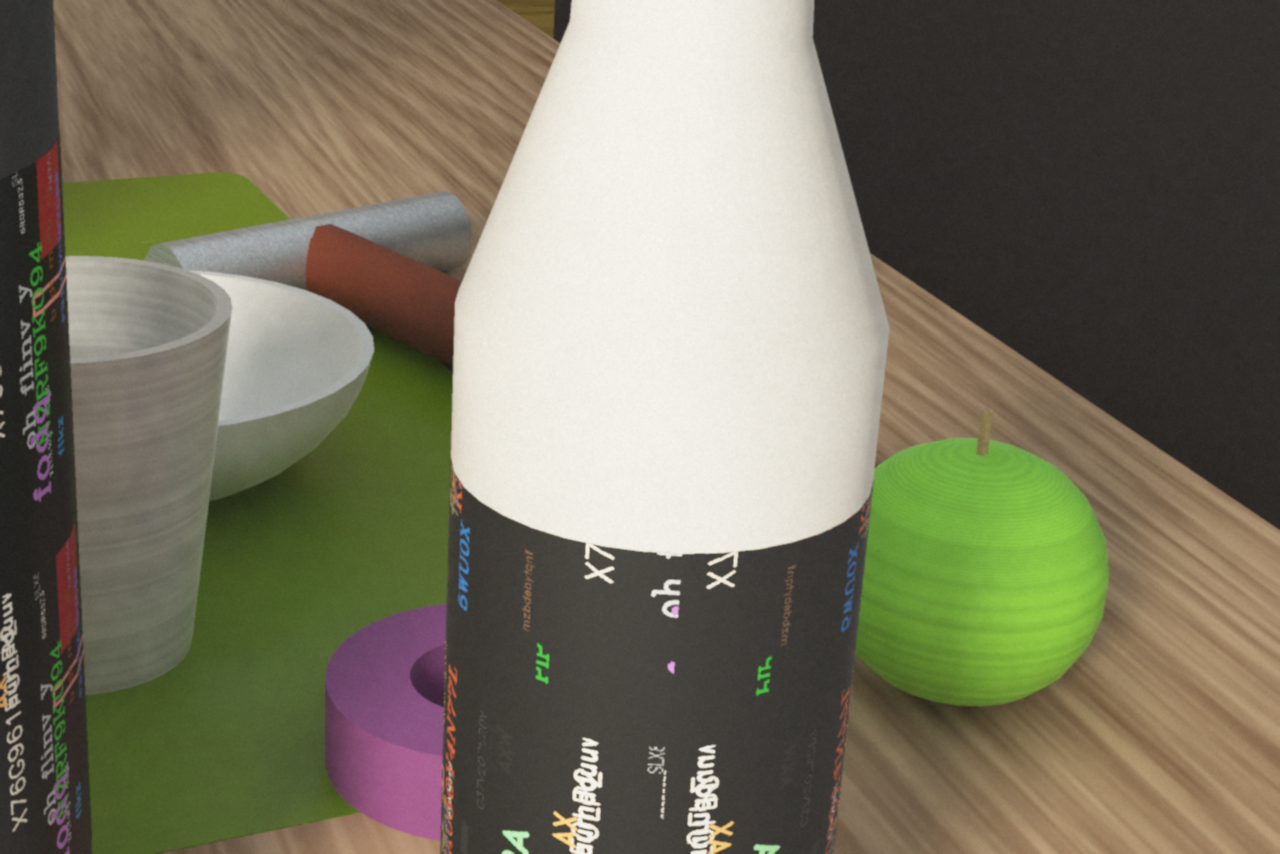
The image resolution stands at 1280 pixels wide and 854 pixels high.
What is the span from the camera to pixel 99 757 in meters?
0.442

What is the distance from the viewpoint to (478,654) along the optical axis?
0.987 ft

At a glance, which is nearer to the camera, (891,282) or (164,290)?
(164,290)

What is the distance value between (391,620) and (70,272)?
0.108 metres

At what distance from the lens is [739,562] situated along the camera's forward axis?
0.284m

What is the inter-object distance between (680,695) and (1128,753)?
208mm

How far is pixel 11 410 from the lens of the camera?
29.2cm

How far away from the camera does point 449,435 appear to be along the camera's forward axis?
60.9 cm

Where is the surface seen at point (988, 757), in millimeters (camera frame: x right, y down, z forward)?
(74, 71, 463)

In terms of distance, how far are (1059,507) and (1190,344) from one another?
0.471 metres

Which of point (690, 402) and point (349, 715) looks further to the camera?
point (349, 715)

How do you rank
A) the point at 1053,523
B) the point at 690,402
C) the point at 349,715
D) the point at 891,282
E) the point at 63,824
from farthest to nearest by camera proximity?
the point at 891,282 > the point at 1053,523 > the point at 349,715 > the point at 63,824 > the point at 690,402

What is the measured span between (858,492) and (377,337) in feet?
1.315

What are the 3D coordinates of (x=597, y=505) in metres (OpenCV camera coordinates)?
(-0.005, 0.010, 0.280)

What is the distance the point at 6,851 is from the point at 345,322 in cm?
29.3

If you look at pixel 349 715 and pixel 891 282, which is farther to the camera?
pixel 891 282

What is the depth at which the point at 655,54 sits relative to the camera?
27.1 centimetres

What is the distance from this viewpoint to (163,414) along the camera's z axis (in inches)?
17.41

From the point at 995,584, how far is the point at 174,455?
173 millimetres

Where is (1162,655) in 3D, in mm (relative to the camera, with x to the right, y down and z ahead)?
(123, 54, 511)

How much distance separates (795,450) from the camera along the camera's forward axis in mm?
281

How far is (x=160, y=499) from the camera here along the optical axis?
1.482 ft

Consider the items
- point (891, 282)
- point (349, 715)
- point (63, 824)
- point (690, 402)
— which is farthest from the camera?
point (891, 282)
